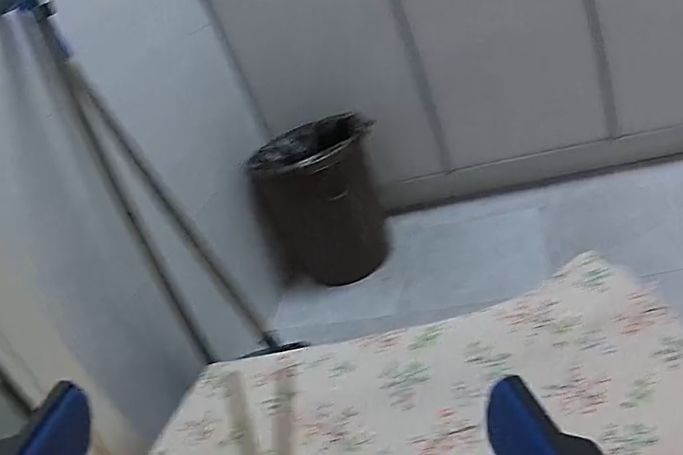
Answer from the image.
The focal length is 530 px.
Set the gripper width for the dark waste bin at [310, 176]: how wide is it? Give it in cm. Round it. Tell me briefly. The width of the dark waste bin at [310, 176] is 23cm.
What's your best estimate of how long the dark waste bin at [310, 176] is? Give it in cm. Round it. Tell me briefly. The overall length of the dark waste bin at [310, 176] works out to 36cm.
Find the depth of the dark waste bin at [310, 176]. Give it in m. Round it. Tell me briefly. The camera is separated from the dark waste bin at [310, 176] by 1.01m.
